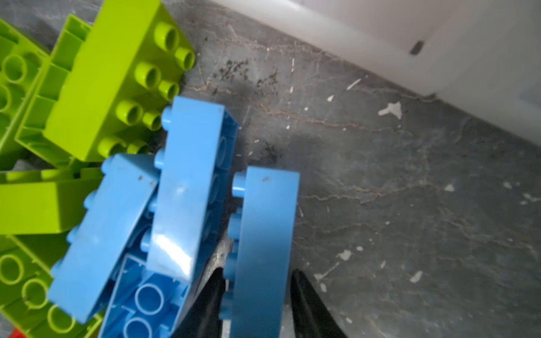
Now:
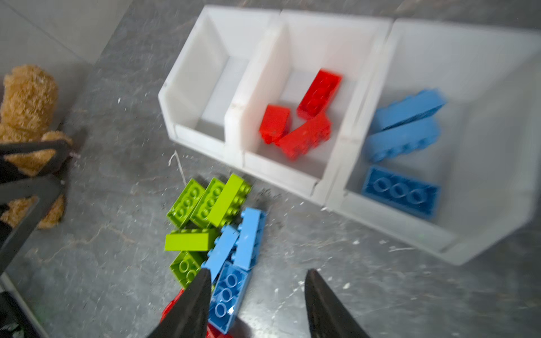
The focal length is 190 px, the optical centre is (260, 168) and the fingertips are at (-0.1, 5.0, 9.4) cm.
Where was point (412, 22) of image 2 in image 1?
out of view
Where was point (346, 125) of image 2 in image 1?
out of view
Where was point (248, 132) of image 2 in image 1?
out of view
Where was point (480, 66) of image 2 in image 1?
out of view
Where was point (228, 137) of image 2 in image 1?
out of view
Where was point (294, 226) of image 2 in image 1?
[308, 155]
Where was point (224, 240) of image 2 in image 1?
[113, 198]
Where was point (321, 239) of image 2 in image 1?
[372, 184]
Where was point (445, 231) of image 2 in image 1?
out of view
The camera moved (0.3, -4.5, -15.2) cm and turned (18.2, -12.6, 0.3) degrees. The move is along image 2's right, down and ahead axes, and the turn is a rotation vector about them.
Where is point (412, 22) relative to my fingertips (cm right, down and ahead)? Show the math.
In image 1: out of view, so can't triangulate
Depth ≈ 17.6 cm
Right of the camera ≈ 14.2 cm
Down from the camera ≈ -12.7 cm
From the fingertips = (right, down, depth) − fingertips = (14.2, -12.7, 17.6) − (-0.1, 5.0, 9.4) = (14.3, -17.7, 8.2) cm
Between the fingers? no
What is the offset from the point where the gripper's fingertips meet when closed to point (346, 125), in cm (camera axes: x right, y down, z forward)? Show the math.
In image 1: out of view, so can't triangulate
Depth ≈ 17.0 cm
Right of the camera ≈ 7.7 cm
Down from the camera ≈ -3.6 cm
From the fingertips = (right, down, depth) − fingertips = (7.7, -3.6, 17.0) − (-0.1, 5.0, 9.4) = (7.8, -8.6, 7.6) cm
Between the fingers? no
